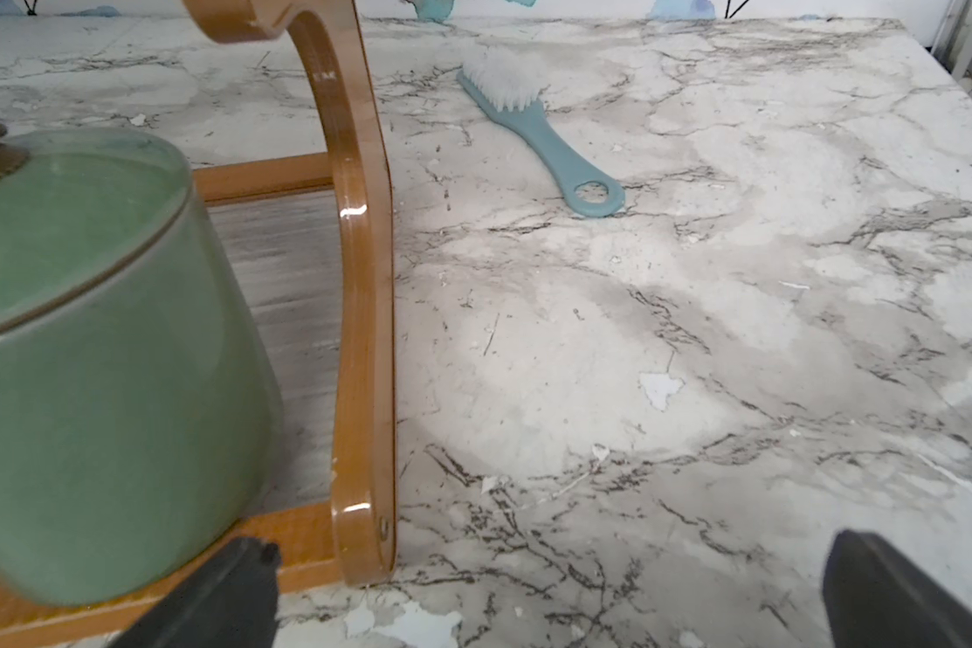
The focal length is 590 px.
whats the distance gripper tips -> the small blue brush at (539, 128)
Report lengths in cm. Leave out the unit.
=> 27.2
